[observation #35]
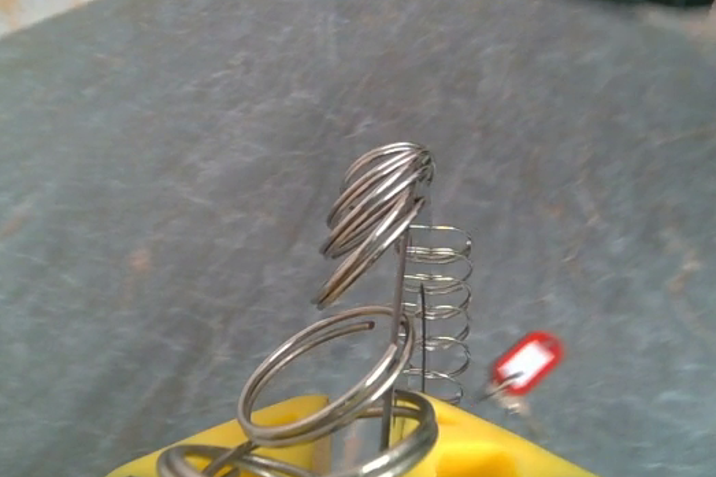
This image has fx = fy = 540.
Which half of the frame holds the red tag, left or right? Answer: right
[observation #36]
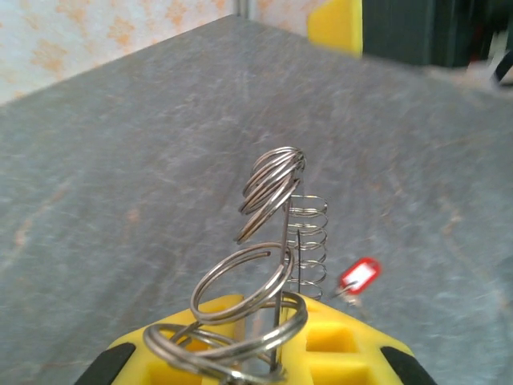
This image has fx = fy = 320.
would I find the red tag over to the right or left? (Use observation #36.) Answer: right
